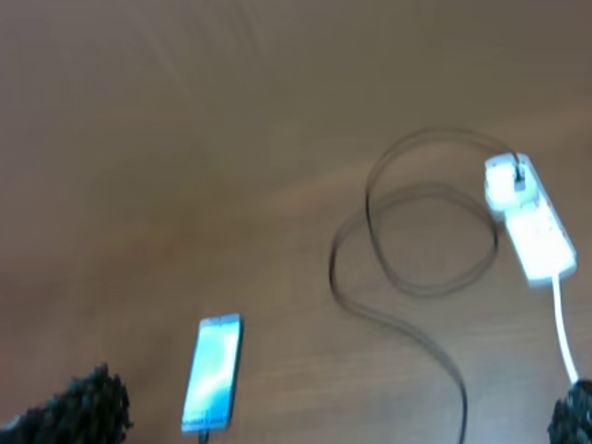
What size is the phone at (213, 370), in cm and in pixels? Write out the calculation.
Real size: about 17.4 cm
Edges: (204, 431), (221, 316)
Size in the image = sqrt((221 - 204)^2 + (431 - 316)^2) = 116 px
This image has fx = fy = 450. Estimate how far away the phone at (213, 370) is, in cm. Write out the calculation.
Distance from the camera = focal length * real size / size in the image = 450 * 17.4 / 116 = 67.5 cm
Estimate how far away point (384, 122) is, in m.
0.76
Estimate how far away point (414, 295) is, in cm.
63.1
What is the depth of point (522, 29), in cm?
65.1
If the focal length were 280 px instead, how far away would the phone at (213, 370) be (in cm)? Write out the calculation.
Distance from the camera = focal length * real size / size in the image = 280 * 17.4 / 116 = 42.0 cm
